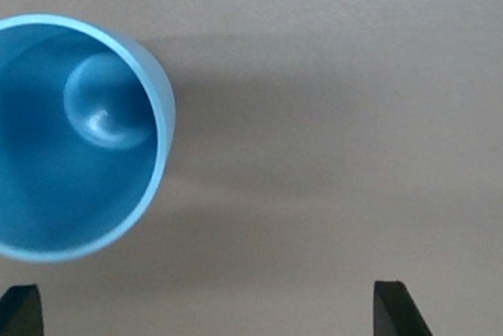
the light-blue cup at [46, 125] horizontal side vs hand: Left.
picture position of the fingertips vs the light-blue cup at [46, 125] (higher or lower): Lower.
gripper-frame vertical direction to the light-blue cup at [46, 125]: Up.
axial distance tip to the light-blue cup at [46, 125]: 11 cm.
